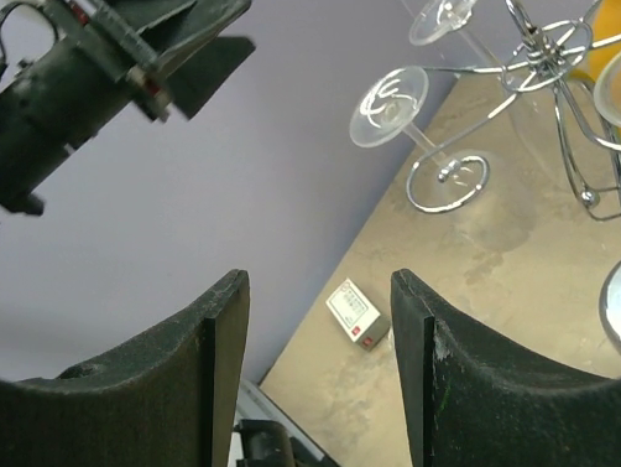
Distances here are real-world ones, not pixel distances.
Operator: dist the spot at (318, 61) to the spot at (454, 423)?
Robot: approximately 83.7 cm
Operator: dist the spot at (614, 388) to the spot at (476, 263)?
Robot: approximately 65.1 cm
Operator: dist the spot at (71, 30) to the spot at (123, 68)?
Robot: approximately 3.7 cm
